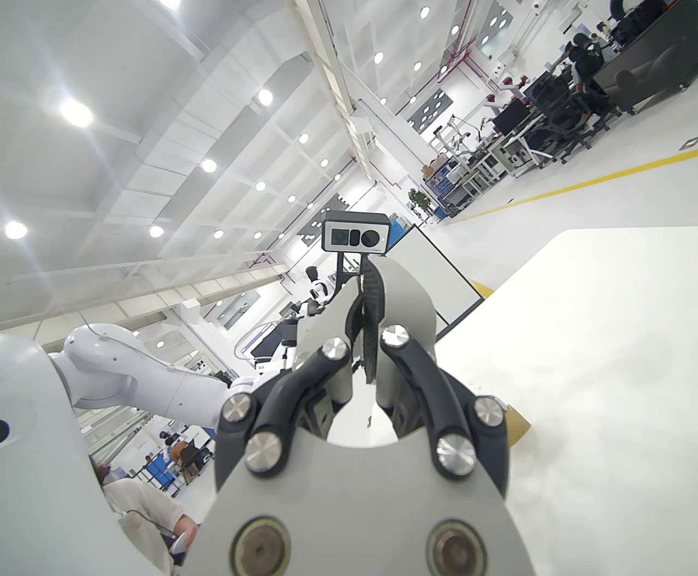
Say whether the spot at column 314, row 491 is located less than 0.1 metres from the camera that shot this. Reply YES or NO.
YES
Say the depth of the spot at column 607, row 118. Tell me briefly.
Estimated at 3.19 metres.
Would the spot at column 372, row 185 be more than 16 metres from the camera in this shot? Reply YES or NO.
NO
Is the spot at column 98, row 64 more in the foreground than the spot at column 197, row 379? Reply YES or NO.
NO
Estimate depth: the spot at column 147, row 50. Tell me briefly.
2.45 metres or so.
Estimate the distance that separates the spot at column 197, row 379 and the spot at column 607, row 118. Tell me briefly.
Somewhere around 5.08 metres.
